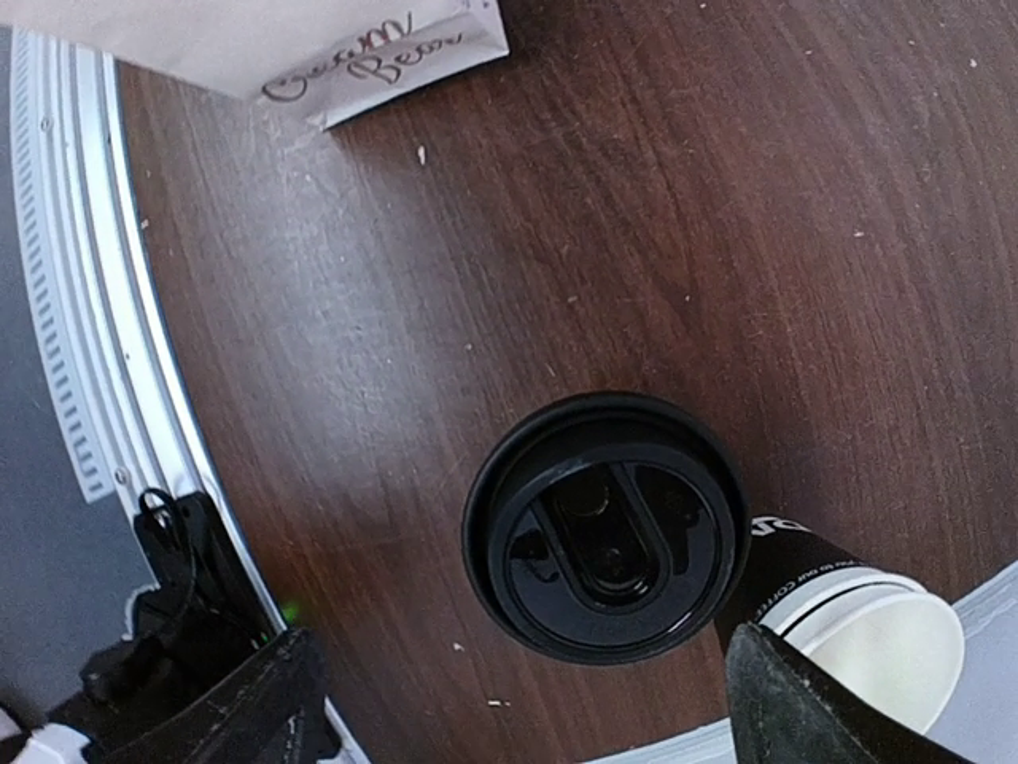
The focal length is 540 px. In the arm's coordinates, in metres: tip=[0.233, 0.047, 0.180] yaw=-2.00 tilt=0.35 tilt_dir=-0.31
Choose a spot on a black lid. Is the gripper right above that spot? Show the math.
Black lid: at (606, 524)
Spot straight below the gripper: (533, 563)
Offset right in the image ~ 0.020 m
Offset up in the image ~ 0.011 m
Image right, in the arm's axes = (cos(yaw), sin(yaw)) = (cos(-2.00), sin(-2.00)) = (-0.416, -0.909)
Image up, in the arm's axes = (-sin(yaw), cos(yaw)) = (0.909, -0.416)
Move = offset right * image right + offset up * image up = 0.020 * (-0.416, -0.909) + 0.011 * (0.909, -0.416) = (0.002, -0.023) m
New position = tip + move = (0.233, 0.047) + (0.002, -0.023) = (0.235, 0.024) m
Length of the move = sqrt(0.002**2 + (-0.023)**2) = 0.023 m
Lined up (within 0.02 m)? 0.023 >= 0.02, so no
